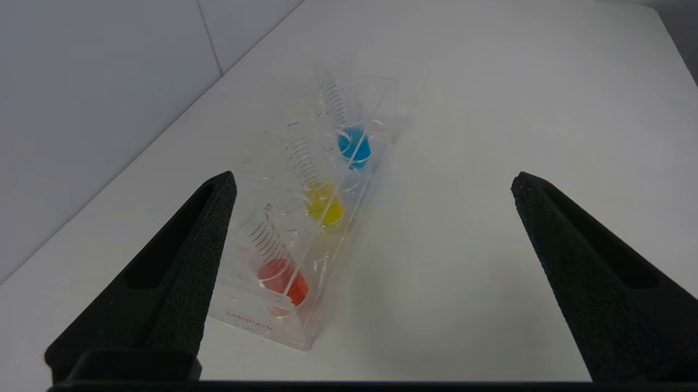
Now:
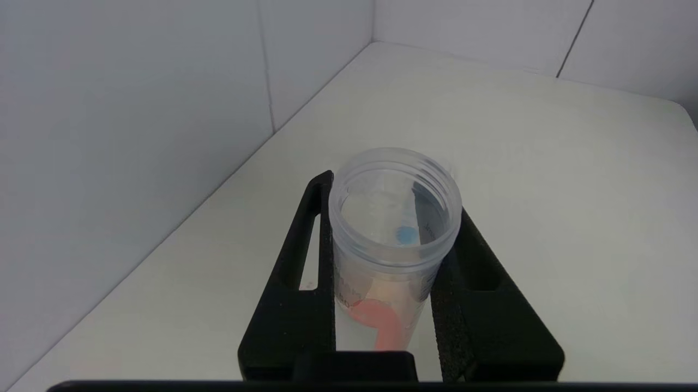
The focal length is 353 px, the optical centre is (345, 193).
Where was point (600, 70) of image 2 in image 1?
out of view
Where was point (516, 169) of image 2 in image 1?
[477, 87]
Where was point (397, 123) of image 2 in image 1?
[353, 55]
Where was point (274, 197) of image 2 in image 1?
[220, 135]
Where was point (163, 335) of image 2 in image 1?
[102, 274]
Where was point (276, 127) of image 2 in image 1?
[223, 69]
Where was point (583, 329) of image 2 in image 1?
hidden
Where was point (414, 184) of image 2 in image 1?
moved
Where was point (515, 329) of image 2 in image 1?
on the gripper
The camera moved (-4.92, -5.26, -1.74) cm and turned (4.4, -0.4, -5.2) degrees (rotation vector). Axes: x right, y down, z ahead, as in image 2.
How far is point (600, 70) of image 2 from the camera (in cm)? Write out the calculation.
Same point in image 1: out of view, so can't triangulate
Depth by eye ≈ 63.5 cm
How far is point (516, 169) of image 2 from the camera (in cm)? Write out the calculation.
Same point in image 1: (477, 87)
Lens distortion: small
With the camera's turn undone = (477, 87) rotated by (-4.4, 0.4, 5.2) degrees = (485, 128)
Disparity in y = 128 - 169 = -41 px
Pixels from centre = 128 - 193 = -65 px
Depth = (focal length · move down - pixels from centre · move ahead) / disparity = (353 · (-5.26) - (-65) · (-1.74)) / (-41) = (-1856.78 - 113.1) / (-41) = -1969.88 / (-41) = 48.0 cm
